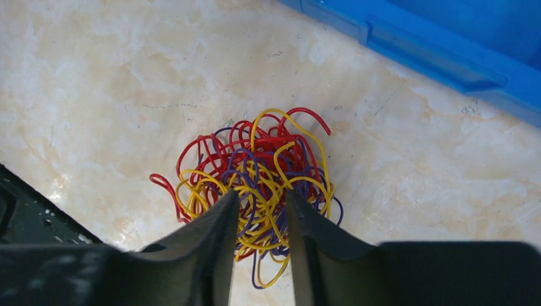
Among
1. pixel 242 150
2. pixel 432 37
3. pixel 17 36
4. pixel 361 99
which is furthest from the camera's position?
pixel 17 36

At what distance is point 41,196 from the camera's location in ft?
0.895

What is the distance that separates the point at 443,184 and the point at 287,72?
13.9 cm

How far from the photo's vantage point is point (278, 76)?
20.9cm

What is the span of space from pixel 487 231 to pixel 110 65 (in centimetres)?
32.3

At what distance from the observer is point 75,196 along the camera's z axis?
263mm

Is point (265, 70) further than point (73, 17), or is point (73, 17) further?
point (73, 17)

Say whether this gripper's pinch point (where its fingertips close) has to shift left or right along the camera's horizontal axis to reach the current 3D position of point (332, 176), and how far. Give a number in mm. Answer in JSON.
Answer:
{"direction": "right", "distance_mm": 51}

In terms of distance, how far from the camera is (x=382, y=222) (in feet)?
0.676

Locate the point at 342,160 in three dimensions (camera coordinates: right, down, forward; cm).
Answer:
(5.4, 0.4, 20.7)

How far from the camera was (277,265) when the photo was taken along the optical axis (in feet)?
0.747

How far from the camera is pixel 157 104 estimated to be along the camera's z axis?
23.3 cm

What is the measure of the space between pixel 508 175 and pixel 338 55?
0.142 m

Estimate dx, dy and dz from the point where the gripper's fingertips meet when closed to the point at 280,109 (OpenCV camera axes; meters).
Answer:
(0.011, -0.054, 0.056)

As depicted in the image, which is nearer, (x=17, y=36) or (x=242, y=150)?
(x=242, y=150)

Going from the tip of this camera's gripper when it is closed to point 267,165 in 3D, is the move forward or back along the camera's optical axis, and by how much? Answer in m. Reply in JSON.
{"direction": "forward", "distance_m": 0.027}

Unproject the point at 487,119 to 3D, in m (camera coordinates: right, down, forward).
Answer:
(0.146, -0.024, 0.183)

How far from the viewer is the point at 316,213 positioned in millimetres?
105

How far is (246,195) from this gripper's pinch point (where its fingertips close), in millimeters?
24

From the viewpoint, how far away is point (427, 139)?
193 mm

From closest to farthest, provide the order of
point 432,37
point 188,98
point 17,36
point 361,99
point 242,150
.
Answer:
point 432,37, point 242,150, point 361,99, point 188,98, point 17,36

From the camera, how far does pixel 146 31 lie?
0.227m

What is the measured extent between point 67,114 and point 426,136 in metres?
0.306

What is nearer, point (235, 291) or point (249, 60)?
point (249, 60)

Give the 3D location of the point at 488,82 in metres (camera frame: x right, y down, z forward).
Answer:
(0.111, -0.037, 0.138)

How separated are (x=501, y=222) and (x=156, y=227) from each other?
27.1 cm
